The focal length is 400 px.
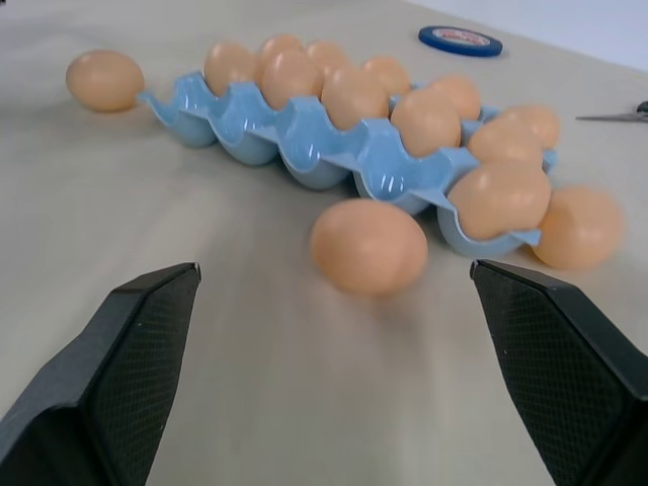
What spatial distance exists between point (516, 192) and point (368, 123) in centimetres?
8.3

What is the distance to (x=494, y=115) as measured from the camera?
10.34 inches

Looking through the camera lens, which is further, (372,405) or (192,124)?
(192,124)

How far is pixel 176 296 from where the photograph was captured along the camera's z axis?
0.087m

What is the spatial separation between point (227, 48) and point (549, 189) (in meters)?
0.210

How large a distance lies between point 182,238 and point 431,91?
15.8cm

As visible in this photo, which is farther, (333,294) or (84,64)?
(84,64)

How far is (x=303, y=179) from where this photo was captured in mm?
217

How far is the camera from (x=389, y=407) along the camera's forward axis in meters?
0.131

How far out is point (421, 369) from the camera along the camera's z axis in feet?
0.468

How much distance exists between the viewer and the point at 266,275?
0.174 meters

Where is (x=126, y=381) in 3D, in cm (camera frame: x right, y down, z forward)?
(-3.1, 2.2, 6.3)

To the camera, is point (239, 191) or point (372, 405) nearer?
point (372, 405)

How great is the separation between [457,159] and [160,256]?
146 mm

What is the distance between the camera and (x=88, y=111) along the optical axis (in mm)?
278

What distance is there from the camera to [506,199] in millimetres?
168

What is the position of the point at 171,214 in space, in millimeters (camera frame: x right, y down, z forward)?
(-73, -14, 199)

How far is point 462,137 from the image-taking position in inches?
9.02

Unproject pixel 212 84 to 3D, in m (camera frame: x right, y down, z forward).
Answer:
(-0.069, -0.102, 0.257)

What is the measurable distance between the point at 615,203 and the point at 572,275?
1.53 inches

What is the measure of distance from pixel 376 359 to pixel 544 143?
0.654 ft
